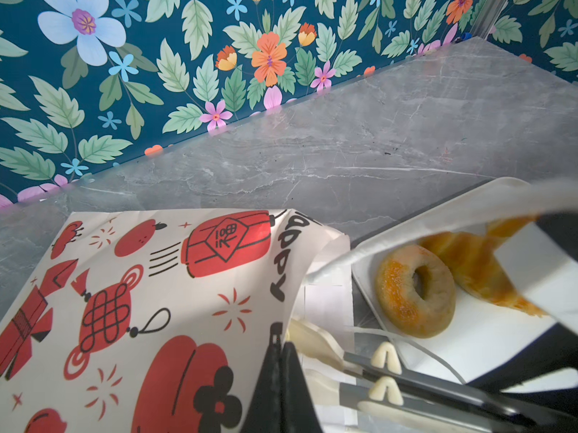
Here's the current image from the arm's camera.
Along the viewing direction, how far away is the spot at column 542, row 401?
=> about 12.7 cm
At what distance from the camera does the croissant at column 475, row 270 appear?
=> about 27.6 cm
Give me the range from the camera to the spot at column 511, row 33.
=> about 61.7 cm
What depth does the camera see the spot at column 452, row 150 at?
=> about 42.3 cm
